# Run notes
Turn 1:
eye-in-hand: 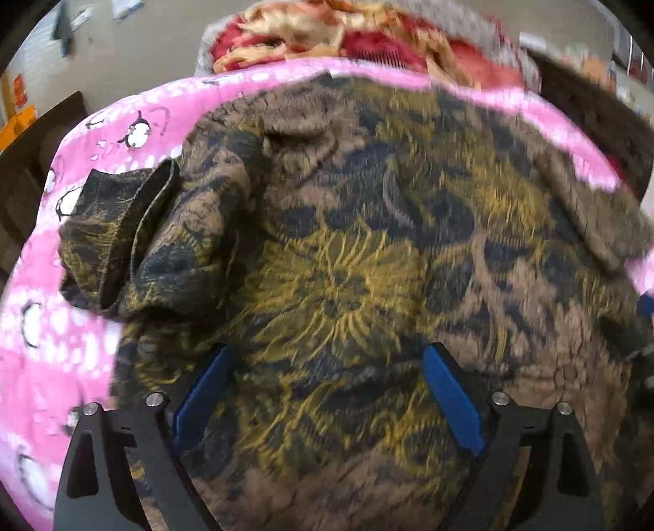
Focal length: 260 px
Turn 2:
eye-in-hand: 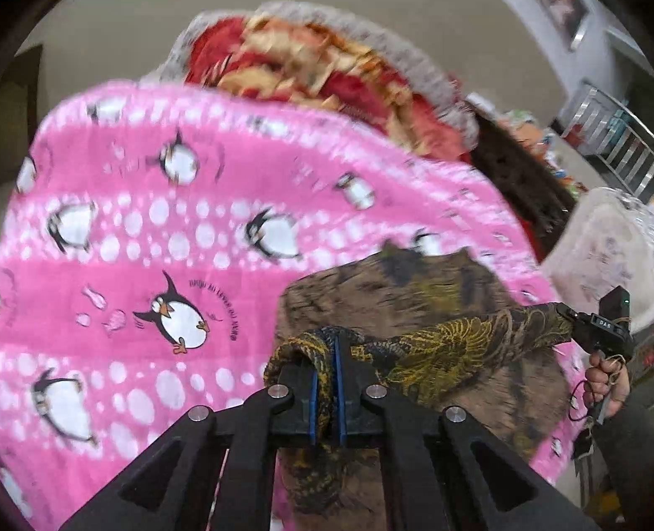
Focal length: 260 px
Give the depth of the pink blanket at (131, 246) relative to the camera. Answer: Roughly 149 millimeters
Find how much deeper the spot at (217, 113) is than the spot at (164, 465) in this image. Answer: Roughly 164 millimeters
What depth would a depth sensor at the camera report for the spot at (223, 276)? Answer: Roughly 179 millimeters
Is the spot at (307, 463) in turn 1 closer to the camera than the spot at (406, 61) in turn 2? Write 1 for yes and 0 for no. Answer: 1
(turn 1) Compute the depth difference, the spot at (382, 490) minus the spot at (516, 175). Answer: Roughly -96 millimeters
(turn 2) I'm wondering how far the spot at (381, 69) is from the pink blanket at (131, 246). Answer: Roughly 863 millimeters
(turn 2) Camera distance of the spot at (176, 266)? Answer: Roughly 162 millimeters
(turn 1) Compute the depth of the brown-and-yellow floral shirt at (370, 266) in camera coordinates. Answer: Roughly 128 millimeters
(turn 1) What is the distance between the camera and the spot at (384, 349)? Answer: Roughly 103 millimeters
